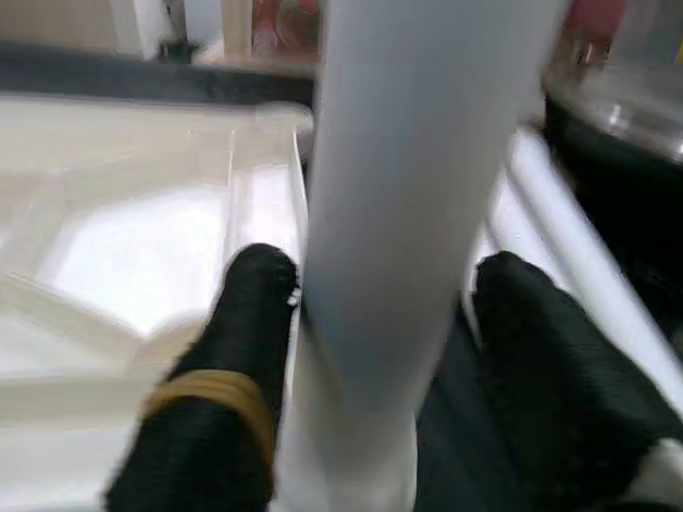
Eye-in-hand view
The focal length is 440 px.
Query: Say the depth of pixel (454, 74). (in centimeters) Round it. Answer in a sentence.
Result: The depth of pixel (454, 74) is 6 cm.
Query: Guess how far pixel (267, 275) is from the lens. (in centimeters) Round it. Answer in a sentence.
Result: Pixel (267, 275) appears at a camera distance of 8 cm.
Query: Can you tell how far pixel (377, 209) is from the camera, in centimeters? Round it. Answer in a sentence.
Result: From the viewpoint of this photo, pixel (377, 209) is 7 cm away.
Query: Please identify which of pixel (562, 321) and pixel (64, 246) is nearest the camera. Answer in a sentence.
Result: When pixel (562, 321) and pixel (64, 246) are compared by distance to the camera, the closer is pixel (562, 321).
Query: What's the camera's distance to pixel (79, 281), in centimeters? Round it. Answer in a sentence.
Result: From the viewpoint of this photo, pixel (79, 281) is 24 cm away.
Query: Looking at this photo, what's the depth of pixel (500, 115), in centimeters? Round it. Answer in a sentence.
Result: Pixel (500, 115) lies at roughly 7 cm from the camera.
